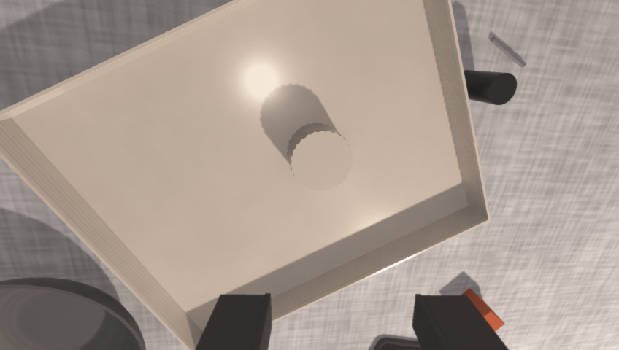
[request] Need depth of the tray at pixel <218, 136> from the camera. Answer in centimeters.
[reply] roughly 22.1 cm
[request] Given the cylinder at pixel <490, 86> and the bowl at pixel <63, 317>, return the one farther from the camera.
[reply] the bowl
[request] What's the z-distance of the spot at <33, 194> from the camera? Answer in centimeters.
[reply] roughly 21.7 cm
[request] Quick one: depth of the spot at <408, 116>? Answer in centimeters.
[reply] roughly 24.1 cm
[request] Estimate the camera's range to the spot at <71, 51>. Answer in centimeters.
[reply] roughly 18.8 cm
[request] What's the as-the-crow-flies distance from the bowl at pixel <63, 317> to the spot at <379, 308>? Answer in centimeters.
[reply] roughly 30.0 cm
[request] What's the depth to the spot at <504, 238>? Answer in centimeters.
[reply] roughly 31.7 cm
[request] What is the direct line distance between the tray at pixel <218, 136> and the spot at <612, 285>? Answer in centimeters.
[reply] roughly 51.9 cm
